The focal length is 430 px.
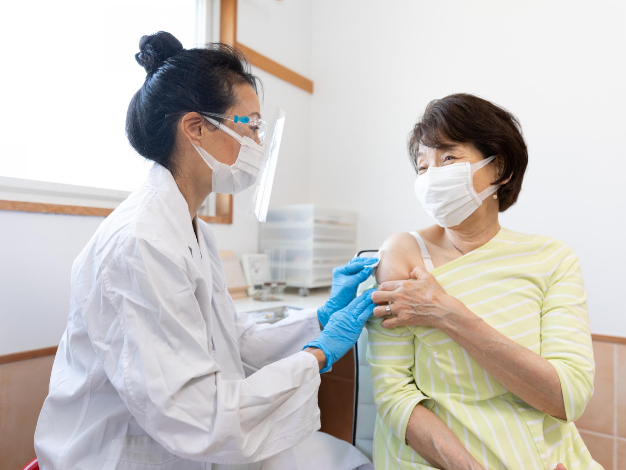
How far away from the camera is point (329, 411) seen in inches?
84.0

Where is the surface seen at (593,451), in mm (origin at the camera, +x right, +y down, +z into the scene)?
(1106, 853, 1714)

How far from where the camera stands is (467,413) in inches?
39.9

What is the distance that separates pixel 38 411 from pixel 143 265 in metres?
0.92

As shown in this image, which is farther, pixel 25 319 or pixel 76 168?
pixel 76 168

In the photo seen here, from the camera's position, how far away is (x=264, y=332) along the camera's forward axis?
4.55 feet

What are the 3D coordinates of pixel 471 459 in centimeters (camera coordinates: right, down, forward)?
(35, 50, 96)

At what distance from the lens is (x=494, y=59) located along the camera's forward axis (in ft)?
6.71

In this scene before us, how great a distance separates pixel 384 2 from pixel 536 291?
6.51 ft

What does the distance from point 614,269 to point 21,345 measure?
2.14 meters

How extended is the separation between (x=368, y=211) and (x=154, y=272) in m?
1.76

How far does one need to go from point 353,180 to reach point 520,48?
1052 mm

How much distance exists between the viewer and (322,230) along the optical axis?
2.33 meters

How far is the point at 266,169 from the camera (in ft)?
4.24

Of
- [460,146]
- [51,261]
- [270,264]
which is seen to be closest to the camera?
[460,146]

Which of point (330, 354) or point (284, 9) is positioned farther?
point (284, 9)

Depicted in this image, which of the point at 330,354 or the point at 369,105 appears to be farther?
the point at 369,105

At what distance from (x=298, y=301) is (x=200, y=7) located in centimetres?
159

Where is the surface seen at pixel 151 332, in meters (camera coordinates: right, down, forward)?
(-0.31, 0.19, 0.84)

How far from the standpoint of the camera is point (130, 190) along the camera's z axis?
172 cm

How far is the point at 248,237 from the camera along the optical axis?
94.7 inches

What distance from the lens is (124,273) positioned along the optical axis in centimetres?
87

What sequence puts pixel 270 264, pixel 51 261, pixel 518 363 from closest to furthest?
pixel 518 363
pixel 51 261
pixel 270 264
